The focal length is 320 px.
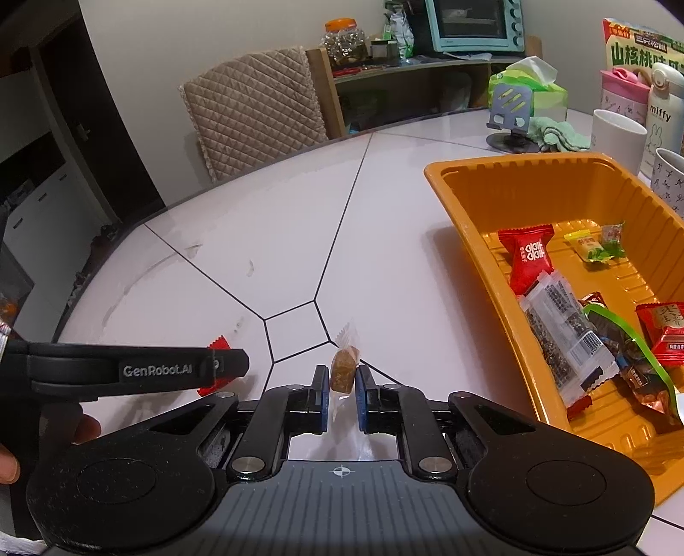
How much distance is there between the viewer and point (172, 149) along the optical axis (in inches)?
43.21

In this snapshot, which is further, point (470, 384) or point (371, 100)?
point (371, 100)

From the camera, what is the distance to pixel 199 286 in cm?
31.4

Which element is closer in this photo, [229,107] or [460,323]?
[460,323]

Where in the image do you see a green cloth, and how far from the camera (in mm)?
(555, 134), 339 mm

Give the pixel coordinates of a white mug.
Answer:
(617, 140)

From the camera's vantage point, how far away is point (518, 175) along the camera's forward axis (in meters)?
0.237

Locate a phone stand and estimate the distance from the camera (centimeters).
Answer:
(510,110), 34.9 centimeters

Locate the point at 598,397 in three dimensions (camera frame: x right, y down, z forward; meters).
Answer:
(0.164, 0.065, 0.148)

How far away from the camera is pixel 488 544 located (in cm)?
3.4

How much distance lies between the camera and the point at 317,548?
1.43 inches

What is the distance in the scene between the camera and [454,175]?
24.0cm

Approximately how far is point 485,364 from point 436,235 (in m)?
0.139

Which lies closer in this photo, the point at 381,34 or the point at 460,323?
the point at 460,323

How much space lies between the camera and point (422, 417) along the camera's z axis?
0.250ft

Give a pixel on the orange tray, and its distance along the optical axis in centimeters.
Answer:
(465,171), 23.9 centimeters

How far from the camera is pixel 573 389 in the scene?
0.125 metres

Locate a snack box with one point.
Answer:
(641, 46)

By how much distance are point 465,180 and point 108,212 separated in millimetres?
3254

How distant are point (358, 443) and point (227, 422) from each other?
0.121m

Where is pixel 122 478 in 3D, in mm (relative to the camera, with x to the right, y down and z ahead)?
(-42, 35, 43)

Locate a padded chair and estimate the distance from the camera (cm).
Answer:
(252, 110), 90.6 cm

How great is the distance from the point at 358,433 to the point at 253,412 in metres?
0.115
